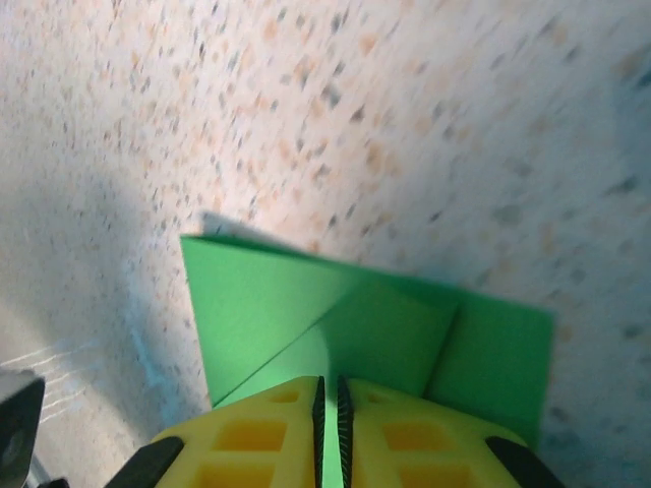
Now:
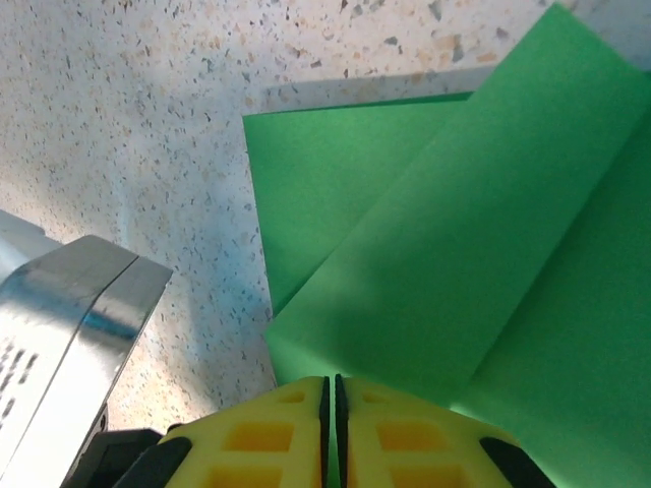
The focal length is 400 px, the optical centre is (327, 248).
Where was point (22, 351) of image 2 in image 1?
out of view
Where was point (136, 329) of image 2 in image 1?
moved
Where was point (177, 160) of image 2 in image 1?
[125, 325]
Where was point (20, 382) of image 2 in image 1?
out of view
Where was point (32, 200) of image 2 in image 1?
[38, 335]
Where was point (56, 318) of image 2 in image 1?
out of view
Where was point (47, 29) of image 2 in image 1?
[37, 216]
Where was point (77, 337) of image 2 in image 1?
out of view
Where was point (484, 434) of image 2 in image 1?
on the gripper
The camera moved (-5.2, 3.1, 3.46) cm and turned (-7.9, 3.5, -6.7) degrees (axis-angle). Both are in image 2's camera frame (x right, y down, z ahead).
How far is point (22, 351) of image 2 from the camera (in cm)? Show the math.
Match in image 1: out of view, so can't triangulate
Depth: about 7.0 cm
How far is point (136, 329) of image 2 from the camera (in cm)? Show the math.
Match in image 1: it moved, so can't triangulate
Depth: about 7.6 cm
